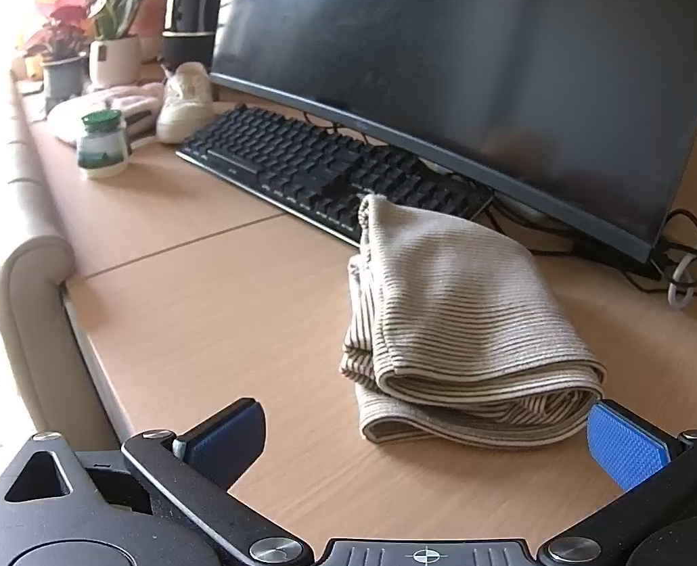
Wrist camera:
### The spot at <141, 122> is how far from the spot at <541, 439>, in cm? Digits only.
71.0

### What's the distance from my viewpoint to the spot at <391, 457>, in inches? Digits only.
11.7

